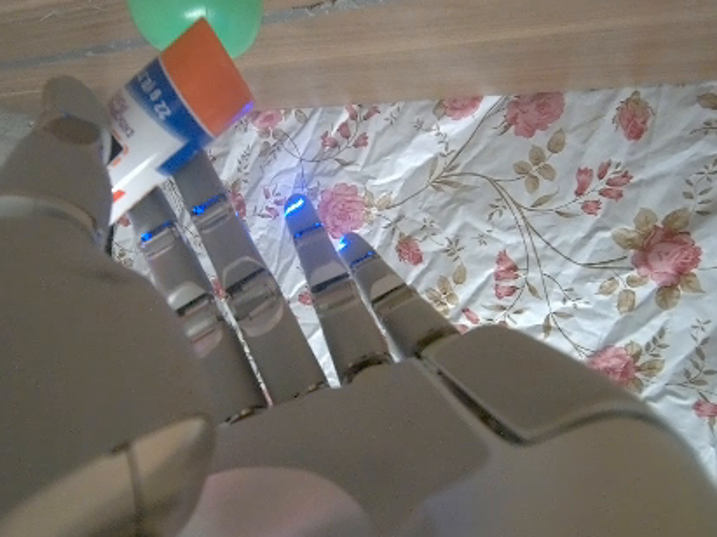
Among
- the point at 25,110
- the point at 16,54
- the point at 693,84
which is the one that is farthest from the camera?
the point at 25,110

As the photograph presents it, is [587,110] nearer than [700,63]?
No

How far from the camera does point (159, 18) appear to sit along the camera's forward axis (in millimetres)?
183

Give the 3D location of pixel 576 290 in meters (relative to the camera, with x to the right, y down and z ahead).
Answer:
(0.253, 0.026, 0.513)

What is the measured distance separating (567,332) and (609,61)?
0.27 metres

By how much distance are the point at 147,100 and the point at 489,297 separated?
50.2cm

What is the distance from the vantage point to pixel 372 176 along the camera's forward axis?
58.7 centimetres

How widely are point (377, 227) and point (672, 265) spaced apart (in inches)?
13.09

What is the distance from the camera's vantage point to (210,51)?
0.341 feet

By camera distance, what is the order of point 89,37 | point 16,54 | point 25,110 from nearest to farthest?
1. point 89,37
2. point 16,54
3. point 25,110

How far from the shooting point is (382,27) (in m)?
0.35

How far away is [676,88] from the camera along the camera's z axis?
0.49 m

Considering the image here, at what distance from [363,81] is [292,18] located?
16.3 centimetres

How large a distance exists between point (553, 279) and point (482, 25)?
291 mm

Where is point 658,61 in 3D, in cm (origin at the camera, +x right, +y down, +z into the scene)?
(27.8, -17.8, 43.3)

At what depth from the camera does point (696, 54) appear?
1.368ft

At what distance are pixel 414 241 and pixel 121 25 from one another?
41.3 centimetres

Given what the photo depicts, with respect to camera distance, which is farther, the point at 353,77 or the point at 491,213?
the point at 491,213

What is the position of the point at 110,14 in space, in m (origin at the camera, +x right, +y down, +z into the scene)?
(-0.212, -0.199, 0.314)

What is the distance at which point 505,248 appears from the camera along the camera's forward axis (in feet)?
1.75

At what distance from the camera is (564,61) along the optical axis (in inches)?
16.83

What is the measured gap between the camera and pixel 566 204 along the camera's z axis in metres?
0.51

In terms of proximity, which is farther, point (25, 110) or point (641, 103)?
point (25, 110)
